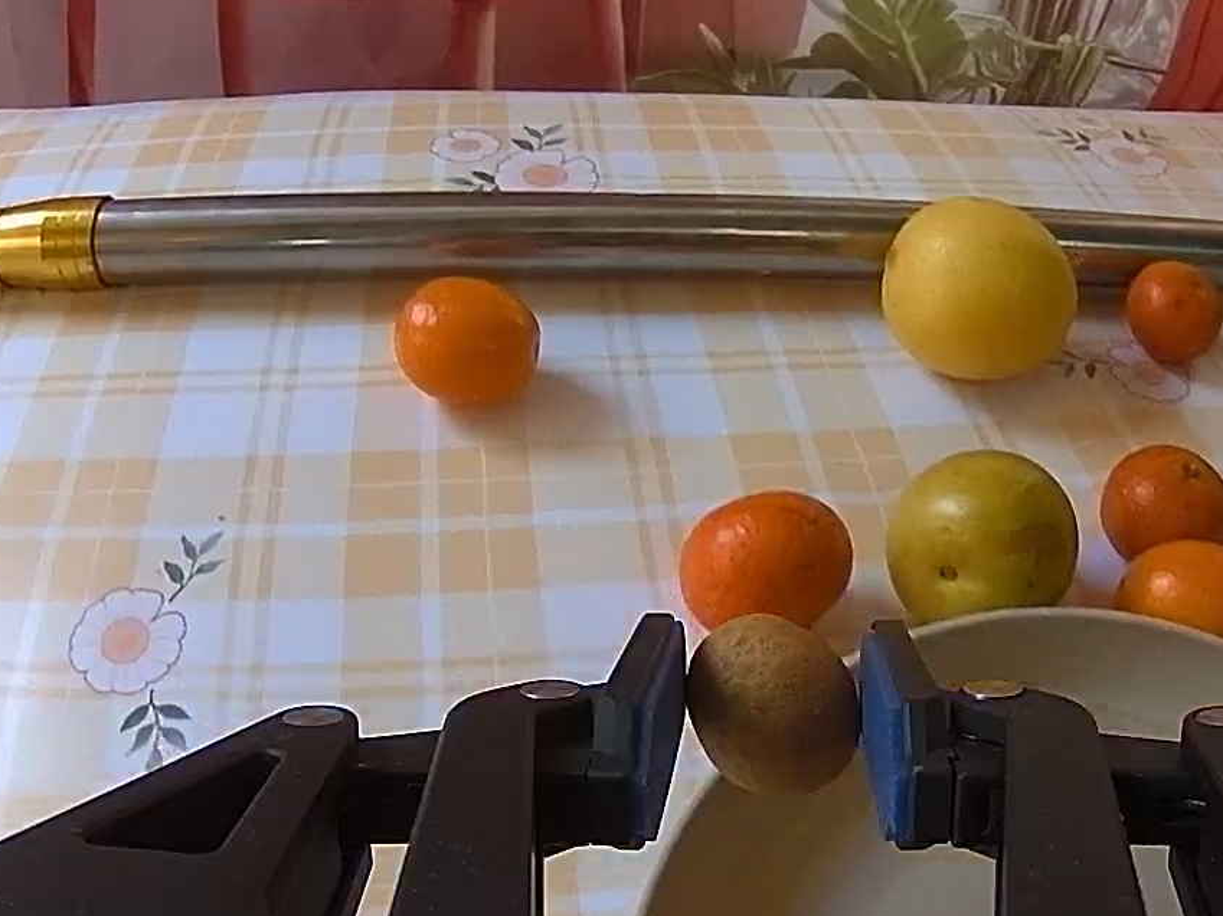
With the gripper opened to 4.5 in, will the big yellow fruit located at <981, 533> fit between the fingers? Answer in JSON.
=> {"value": true}
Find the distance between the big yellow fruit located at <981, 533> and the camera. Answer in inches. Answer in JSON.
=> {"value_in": 9.4}
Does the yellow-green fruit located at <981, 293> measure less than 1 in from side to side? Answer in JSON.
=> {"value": false}
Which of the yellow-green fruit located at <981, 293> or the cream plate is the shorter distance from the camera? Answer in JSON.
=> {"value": "cream plate"}
